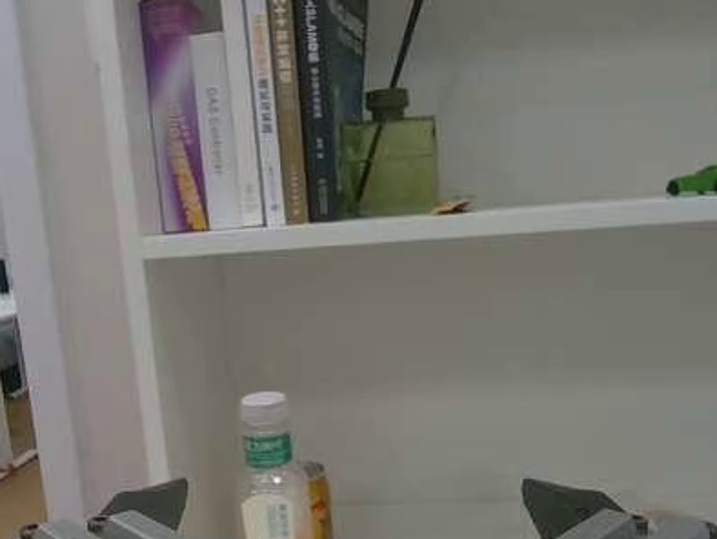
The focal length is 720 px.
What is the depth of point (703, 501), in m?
0.799
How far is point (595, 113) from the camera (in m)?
0.763
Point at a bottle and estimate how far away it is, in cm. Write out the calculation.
Position in the image: (273, 508)
Endpoints: (248, 473), (302, 473)
Apparent size = 302 − 248 = 54 px
Physical size ≈ 4.7 cm
Distance = focal length × physical size ÷ apparent size = 720 × 4.7 ÷ 54 = 62.7 cm
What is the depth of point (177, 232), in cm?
65.4
